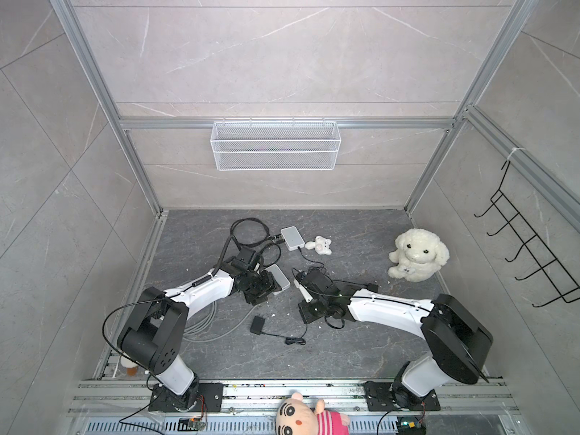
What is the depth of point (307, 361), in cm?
81.4
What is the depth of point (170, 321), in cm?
45.5
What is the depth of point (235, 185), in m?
1.18
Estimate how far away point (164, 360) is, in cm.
46.6
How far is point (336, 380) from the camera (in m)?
0.78
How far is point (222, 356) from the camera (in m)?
0.82
